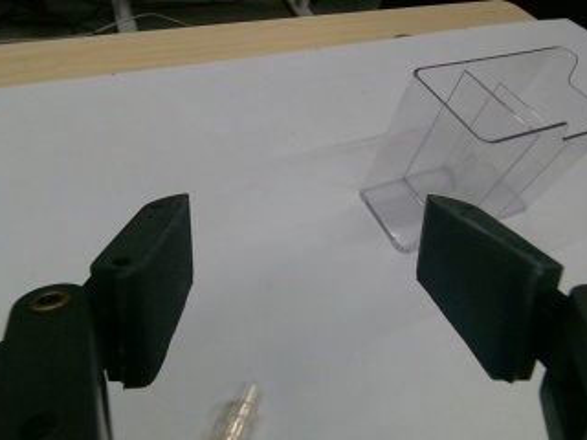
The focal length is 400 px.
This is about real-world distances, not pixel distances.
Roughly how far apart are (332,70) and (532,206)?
0.214 m

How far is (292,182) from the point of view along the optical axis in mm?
293

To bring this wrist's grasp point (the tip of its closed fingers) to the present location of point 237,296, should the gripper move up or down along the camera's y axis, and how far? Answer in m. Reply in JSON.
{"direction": "down", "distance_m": 0.038}

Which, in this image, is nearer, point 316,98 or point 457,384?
point 457,384

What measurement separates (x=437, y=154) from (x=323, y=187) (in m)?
0.093

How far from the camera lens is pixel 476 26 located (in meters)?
0.536

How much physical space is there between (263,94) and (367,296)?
7.95 inches

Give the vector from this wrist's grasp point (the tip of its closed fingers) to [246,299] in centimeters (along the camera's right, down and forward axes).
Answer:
(-3.4, 4.0, 11.9)

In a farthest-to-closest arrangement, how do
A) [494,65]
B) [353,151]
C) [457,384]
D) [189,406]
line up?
[353,151]
[494,65]
[457,384]
[189,406]

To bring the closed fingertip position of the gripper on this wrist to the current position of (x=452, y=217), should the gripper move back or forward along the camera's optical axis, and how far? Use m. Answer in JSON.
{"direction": "back", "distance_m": 0.019}

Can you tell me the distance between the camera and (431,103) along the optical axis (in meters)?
0.211

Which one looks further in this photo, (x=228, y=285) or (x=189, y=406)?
(x=228, y=285)

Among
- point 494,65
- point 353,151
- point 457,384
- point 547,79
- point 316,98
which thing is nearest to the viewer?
point 457,384

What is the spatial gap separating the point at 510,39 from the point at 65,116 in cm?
49.6

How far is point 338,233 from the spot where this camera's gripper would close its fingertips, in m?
0.161

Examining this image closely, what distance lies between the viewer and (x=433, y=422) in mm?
209

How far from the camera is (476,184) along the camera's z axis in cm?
22.6

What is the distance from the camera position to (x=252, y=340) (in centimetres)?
21.8

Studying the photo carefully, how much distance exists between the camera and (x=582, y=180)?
34.7 centimetres

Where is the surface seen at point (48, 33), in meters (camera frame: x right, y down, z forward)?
(-0.835, -0.635, 1.311)

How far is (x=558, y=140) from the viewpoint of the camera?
0.737 feet

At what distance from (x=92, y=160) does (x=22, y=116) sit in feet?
0.232

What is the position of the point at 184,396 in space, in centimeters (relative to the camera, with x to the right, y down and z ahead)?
(-5.4, 8.8, 19.5)

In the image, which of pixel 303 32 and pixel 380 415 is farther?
pixel 303 32

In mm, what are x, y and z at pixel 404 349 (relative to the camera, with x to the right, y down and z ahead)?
(64, 74, 230)

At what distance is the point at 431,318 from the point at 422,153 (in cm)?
10.0

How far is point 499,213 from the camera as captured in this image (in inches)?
11.29
